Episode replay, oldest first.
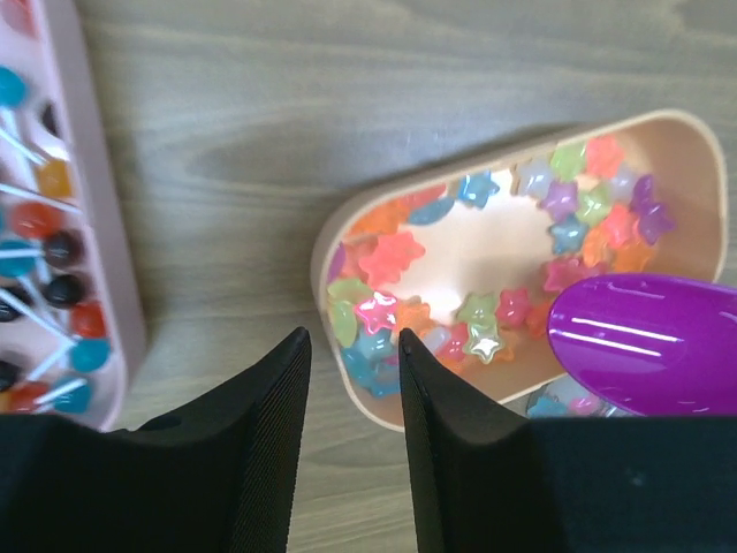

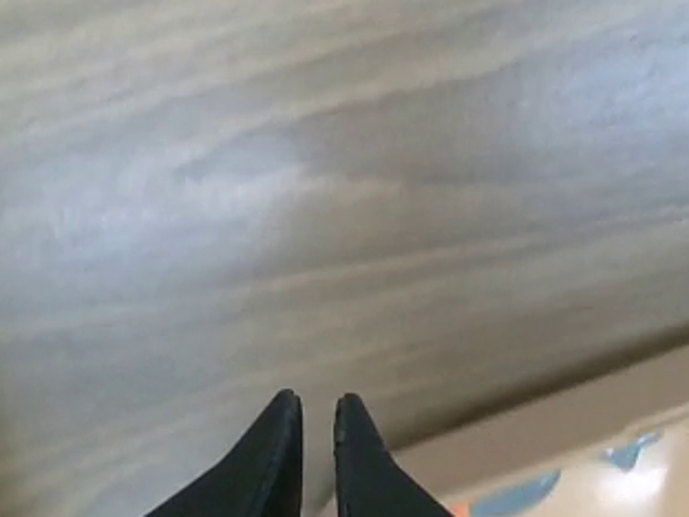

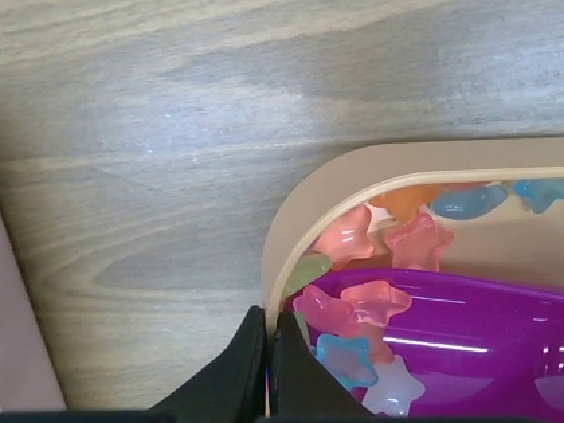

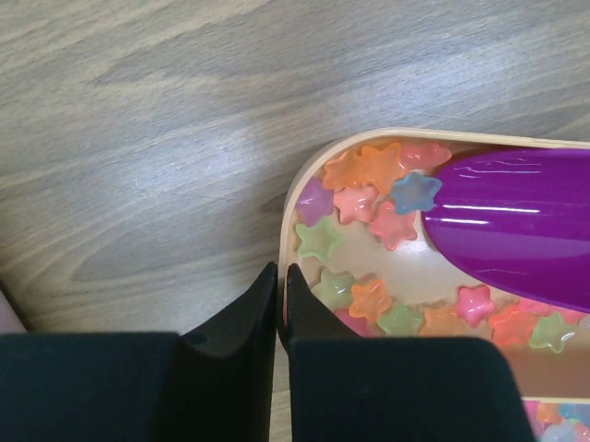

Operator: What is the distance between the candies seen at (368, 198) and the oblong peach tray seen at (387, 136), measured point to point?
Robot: about 27 millimeters
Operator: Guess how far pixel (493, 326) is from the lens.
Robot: about 176 millimeters
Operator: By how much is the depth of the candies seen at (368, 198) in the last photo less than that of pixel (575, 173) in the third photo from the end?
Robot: 40 millimeters
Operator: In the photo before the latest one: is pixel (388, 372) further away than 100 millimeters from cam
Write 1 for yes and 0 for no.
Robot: 1
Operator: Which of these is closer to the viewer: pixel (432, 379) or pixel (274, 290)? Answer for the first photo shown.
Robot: pixel (432, 379)
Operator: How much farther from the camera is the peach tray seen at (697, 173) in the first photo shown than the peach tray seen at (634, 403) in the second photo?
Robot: 28 millimeters
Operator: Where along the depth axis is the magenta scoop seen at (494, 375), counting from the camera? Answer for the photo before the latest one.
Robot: about 168 millimeters
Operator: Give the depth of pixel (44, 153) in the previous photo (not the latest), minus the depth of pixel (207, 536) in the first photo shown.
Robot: 151 millimeters
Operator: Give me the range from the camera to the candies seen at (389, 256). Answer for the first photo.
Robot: about 201 millimeters
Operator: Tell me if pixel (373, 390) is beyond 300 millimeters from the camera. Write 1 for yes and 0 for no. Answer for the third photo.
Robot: 0
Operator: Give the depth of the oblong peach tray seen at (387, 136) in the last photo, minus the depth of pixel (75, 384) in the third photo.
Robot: -83 millimeters
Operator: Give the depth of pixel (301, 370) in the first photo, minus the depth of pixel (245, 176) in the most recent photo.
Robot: -38 millimeters
